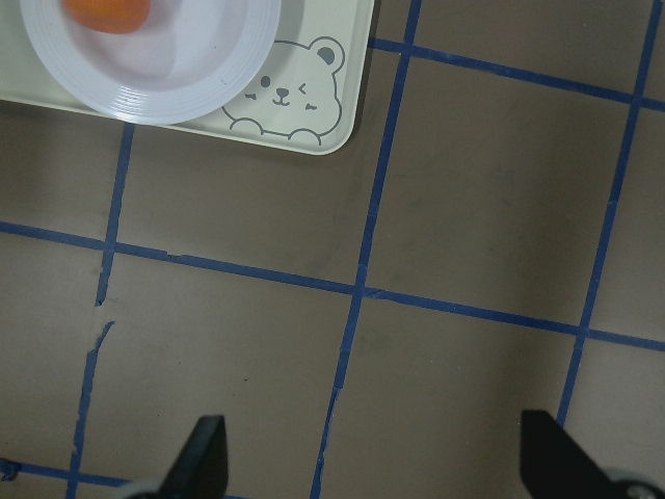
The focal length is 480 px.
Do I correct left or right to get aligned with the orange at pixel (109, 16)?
From what I can see, left.
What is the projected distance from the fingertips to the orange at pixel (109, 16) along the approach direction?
Around 284 mm to go.
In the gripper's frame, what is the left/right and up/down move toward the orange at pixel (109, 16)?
Shift 208 mm to the left and 230 mm up.
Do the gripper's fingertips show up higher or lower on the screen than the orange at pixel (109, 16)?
In the 2D image, the gripper's fingertips appear lower than the orange at pixel (109, 16).
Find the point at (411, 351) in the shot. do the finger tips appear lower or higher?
In the shot, the finger tips appear lower than the point at (411, 351).
